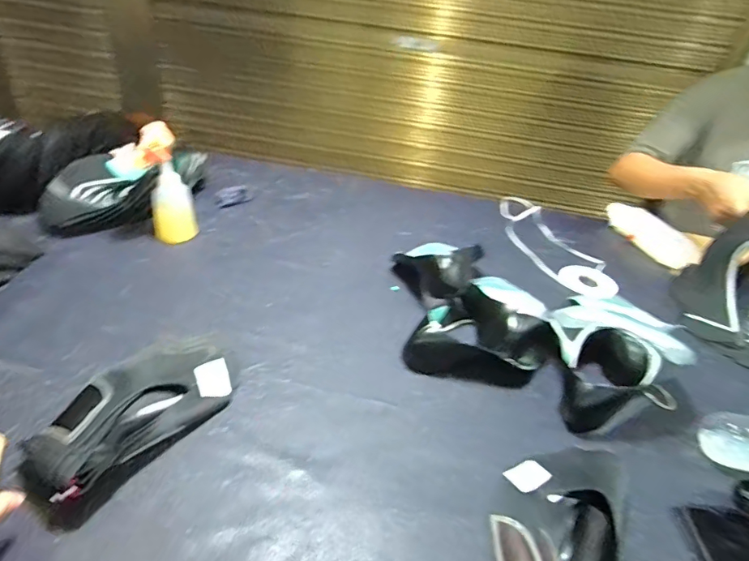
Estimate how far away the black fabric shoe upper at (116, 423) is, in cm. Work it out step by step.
Edges: (23, 474), (224, 352)
Actual size ≈ 27.0 cm
Size in pixels = √((224 − 23)² + (474 − 352)²) = 235 px
Focal length ≈ 470 px
Depth = focal length × actual size / size in pixels = 470 × 27.0 / 235 = 54.0 cm
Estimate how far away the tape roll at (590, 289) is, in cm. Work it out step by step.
Edges: (558, 272), (618, 291)
Actual size ≈ 12.3 cm
Size in pixels = √((618 − 558)² + (291 − 272)²) = 63 px
Depth = focal length × actual size / size in pixels = 470 × 12.3 / 63 = 91.8 cm
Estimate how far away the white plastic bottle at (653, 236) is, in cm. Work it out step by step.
Edges: (606, 206), (697, 263)
Actual size ≈ 24.5 cm
Size in pixels = √((697 − 606)² + (263 − 206)²) = 107 px
Depth = focal length × actual size / size in pixels = 470 × 24.5 / 107 = 107.6 cm
